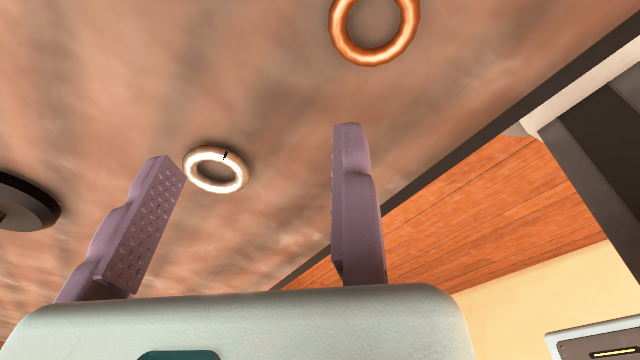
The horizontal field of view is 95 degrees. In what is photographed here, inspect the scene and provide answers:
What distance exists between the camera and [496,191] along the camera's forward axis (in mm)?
1543

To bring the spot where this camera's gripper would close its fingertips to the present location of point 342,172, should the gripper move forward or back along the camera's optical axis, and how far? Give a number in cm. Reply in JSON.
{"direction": "back", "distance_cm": 2.3}

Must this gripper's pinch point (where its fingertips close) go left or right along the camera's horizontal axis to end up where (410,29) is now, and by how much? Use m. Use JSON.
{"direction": "right", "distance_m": 0.030}

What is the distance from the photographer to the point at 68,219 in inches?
10.11

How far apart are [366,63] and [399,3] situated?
2.6 cm

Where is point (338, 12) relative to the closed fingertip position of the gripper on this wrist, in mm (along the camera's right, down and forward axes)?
(1, -50, -2)

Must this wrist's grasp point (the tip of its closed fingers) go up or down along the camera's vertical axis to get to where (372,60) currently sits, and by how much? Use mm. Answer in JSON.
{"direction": "up", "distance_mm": 37}

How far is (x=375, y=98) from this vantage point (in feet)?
0.505

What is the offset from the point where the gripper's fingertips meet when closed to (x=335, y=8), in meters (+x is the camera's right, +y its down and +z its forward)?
(0.000, -0.051, -0.002)

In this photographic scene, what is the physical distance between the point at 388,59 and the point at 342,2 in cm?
3.1

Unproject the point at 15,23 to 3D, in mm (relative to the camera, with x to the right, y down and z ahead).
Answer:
(-134, -69, 131)

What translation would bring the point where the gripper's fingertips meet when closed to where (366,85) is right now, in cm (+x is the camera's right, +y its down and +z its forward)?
(1.7, -3.2, 3.1)

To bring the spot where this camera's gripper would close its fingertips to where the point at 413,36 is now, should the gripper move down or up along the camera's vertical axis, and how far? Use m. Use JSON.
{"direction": "up", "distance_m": 0.044}

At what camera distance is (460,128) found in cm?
16.7

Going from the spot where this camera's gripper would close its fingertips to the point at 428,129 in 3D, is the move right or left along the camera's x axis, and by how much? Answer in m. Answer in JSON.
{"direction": "right", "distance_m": 0.056}

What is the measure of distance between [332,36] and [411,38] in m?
0.033

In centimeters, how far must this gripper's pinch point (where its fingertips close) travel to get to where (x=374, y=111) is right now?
5.3

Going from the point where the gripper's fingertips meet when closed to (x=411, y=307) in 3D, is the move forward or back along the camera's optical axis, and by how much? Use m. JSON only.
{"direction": "back", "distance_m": 0.066}

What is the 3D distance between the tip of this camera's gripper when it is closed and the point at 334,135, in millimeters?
10

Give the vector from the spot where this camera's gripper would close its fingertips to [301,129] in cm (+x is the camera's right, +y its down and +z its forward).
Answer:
(-1.7, -1.4, 5.4)
